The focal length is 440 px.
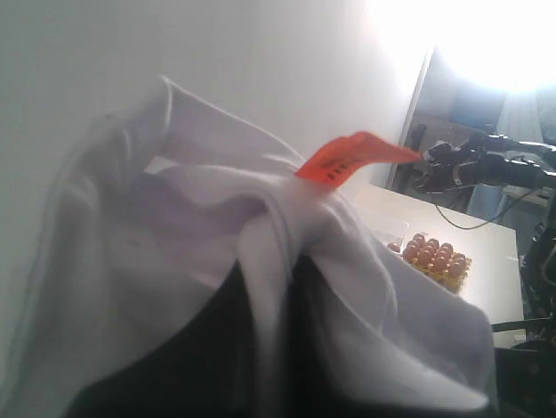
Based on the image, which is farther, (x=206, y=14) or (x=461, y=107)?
(x=461, y=107)

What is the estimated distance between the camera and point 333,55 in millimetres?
1130

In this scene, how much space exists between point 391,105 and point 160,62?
154.2 cm

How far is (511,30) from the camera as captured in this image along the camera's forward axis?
3.048m

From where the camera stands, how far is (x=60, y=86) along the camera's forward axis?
0.460 metres

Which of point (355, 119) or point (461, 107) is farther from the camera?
point (461, 107)

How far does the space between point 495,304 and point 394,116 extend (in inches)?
42.26

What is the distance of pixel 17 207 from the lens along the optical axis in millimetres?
468

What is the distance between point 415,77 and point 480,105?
193.0 centimetres

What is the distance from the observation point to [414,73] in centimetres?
218.3

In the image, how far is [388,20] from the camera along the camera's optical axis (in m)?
1.460

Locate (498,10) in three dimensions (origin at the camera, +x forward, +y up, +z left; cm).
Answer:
(289.2, 132.2, -146.9)

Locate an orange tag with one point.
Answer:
[349, 159]

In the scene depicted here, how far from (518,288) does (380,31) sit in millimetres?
942

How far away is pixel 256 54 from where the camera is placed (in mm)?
792

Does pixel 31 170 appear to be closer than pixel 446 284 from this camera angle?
Yes

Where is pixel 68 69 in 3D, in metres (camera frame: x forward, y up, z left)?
(0.459, 0.148, 0.221)

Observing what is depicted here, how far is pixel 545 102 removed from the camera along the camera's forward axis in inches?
139.44
